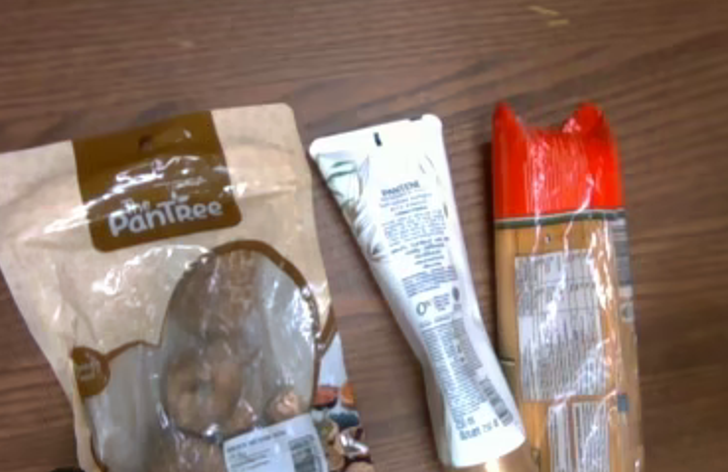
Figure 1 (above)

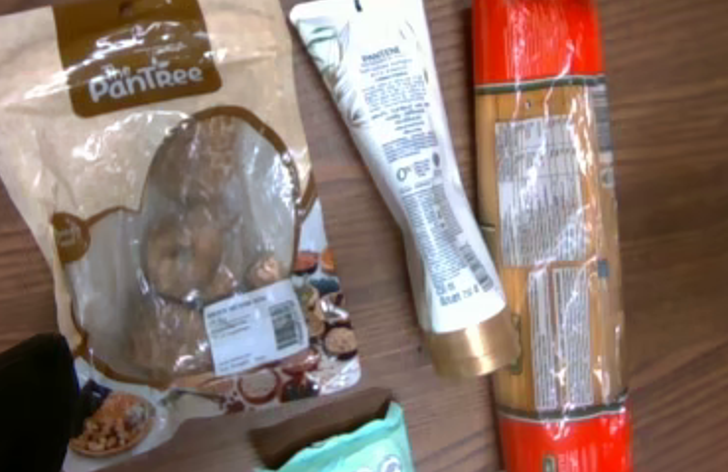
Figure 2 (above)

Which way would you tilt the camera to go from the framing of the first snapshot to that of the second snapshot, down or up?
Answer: down
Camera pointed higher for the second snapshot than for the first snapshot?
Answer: no
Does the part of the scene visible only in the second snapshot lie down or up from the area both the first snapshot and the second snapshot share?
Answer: down
